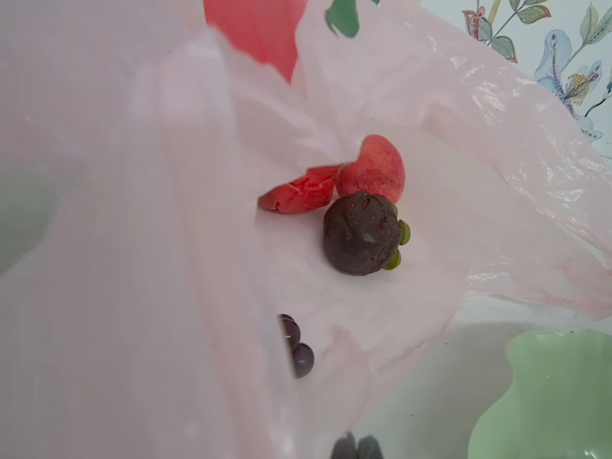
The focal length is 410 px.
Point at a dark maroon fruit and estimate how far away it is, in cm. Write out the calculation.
Location: (360, 221)
Opposite edges: (348, 196), (374, 272)
Apparent size = sqrt((374 - 348)^2 + (272 - 196)^2) = 80 px
Real size ≈ 5.4 cm
Depth = focal length * real size / apparent size = 410 * 5.4 / 80 = 27.7 cm
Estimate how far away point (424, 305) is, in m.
0.311
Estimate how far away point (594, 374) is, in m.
0.257
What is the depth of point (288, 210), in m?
0.310
